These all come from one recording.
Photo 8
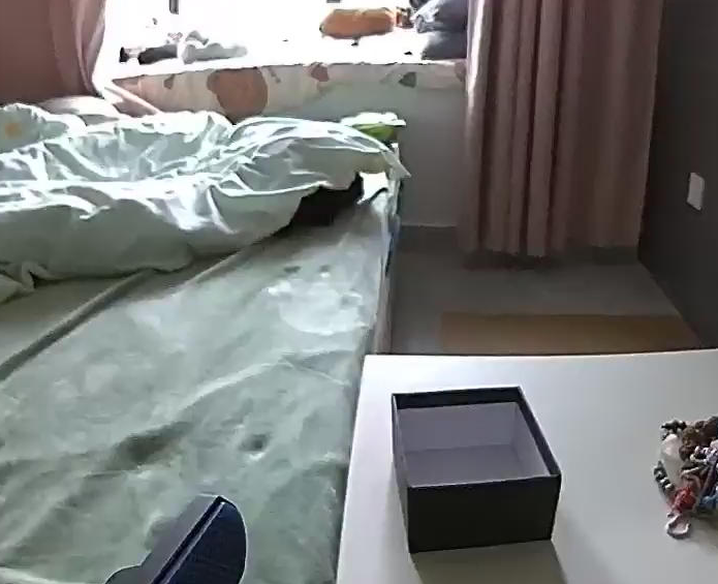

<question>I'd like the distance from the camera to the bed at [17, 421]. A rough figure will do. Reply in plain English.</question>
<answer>Somewhere near 55 cm.</answer>
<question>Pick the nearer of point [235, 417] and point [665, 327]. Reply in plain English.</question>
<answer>Point [235, 417] is the nearer one.</answer>
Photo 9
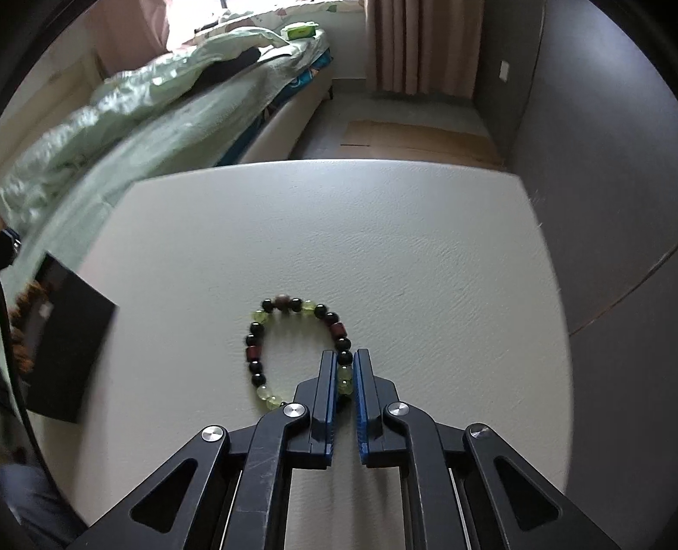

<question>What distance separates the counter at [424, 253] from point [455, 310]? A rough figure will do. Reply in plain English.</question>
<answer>I get 4 cm.</answer>
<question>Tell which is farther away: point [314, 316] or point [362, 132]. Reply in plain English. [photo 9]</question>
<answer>Point [362, 132] is further away.</answer>
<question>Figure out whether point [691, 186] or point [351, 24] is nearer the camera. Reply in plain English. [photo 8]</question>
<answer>It's point [691, 186].</answer>
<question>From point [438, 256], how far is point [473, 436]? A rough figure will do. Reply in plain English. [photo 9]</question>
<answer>It comes to 11 cm.</answer>
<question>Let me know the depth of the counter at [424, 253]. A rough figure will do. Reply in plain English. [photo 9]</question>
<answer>15 cm or so.</answer>
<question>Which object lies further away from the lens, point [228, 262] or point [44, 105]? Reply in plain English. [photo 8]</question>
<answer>My answer is point [44, 105].</answer>
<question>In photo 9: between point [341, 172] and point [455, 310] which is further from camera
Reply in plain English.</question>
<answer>Point [341, 172].</answer>
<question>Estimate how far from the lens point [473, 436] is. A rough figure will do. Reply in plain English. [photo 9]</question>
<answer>6 cm, roughly.</answer>
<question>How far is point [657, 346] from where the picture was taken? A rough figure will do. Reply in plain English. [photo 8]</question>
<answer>Looks like 147 cm.</answer>
